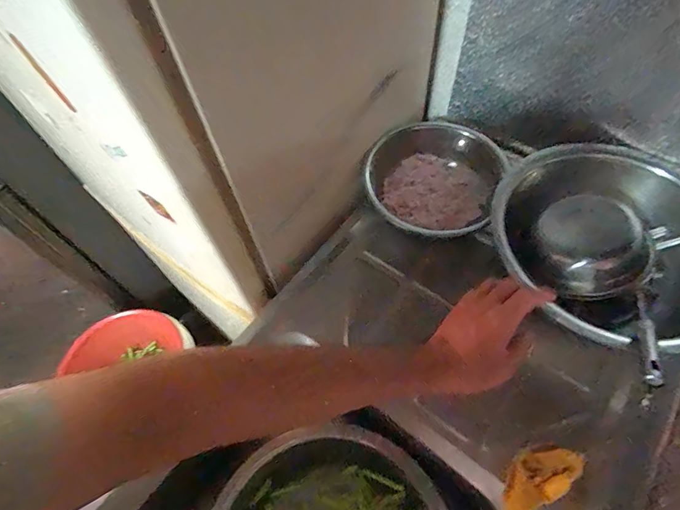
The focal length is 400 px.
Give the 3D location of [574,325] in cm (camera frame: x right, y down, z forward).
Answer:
(29.0, 8.8, 47.9)

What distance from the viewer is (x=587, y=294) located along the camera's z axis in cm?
54.0

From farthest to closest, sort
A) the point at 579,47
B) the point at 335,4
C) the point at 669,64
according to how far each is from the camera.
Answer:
the point at 579,47 > the point at 669,64 > the point at 335,4

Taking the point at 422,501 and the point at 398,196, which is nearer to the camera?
the point at 422,501

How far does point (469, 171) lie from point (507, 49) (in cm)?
20.0

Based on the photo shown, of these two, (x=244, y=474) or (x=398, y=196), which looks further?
(x=398, y=196)

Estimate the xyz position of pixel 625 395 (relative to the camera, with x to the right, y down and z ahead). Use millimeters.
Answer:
(388, 191, 522)

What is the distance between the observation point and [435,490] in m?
0.558

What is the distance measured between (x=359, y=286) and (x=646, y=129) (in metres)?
0.501

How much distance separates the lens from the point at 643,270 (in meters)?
0.525

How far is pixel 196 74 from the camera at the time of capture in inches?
17.87

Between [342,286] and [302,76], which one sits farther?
[342,286]

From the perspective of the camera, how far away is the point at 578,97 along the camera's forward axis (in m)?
0.610

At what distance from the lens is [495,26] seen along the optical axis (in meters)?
0.624

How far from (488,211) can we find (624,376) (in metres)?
0.292

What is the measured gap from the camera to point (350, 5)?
1.577ft

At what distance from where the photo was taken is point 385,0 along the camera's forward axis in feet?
1.675

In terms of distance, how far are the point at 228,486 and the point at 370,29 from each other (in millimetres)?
670

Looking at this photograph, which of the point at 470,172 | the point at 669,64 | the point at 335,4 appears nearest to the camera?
the point at 335,4

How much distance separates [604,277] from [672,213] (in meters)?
0.212

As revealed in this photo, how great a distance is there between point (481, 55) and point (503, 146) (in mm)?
169

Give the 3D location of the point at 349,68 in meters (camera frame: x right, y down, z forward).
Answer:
(0.014, -0.262, 0.555)

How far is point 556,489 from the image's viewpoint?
17.32 inches
